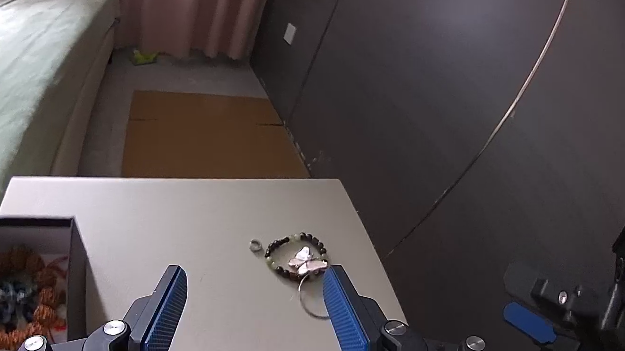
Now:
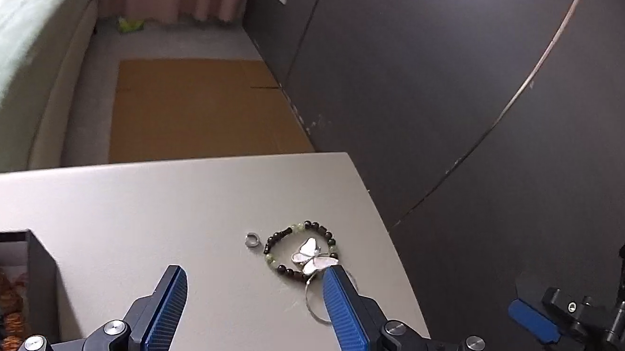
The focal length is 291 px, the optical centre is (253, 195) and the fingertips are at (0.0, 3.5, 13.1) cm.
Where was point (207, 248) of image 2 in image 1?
[214, 250]
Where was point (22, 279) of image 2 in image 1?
[57, 260]
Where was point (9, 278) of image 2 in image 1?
[44, 259]
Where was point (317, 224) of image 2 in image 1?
[311, 235]
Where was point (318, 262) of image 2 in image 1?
[311, 265]
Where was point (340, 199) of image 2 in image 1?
[332, 218]
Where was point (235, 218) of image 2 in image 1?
[239, 227]
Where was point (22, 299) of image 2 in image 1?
[56, 277]
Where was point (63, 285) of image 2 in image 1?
[91, 271]
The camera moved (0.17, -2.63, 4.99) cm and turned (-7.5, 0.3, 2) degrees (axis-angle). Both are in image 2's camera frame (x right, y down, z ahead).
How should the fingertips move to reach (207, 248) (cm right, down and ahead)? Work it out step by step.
Same point in image 1: (214, 250)
Lens distortion: small
Corrected for the turn = (214, 250) rotated by (7.5, -0.3, -2) degrees = (214, 213)
Disparity in y = 213 − 248 = -35 px
Pixels from centre = 213 − 195 = 18 px
Depth = (focal length × move down − pixels from centre × move ahead) ÷ disparity = (291 × (-2.63) − 18 × 4.99) ÷ (-35) = (-765.33 − 89.82) ÷ (-35) = -855.15 ÷ (-35) = 24.4 cm
Right of the camera = (x − centre x) × depth ÷ focal length = (207 − 253) × 24.4 ÷ 291 = -3.9 cm
Down from the camera = (y − centre y) × depth ÷ focal length = (248 − 195) × 24.4 ÷ 291 = 4.4 cm
Offset = (right, down, depth) − fingertips = (-3.9, 4.4, 24.4) − (0.0, 3.5, 13.1) = (-3.9, 0.9, 11.3) cm
Between the fingers? no
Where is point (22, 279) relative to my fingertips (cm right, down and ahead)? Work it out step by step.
Same point in image 1: (57, 260)
Lens distortion: too large to triangulate
Depth by eye ≈ 16.8 cm
Right of the camera ≈ -18.2 cm
Down from the camera ≈ 6.5 cm
Offset = (right, down, depth) − fingertips = (-18.2, 6.5, 16.8) − (0.0, 3.5, 13.1) = (-18.2, 3.0, 3.7) cm
Between the fingers? no
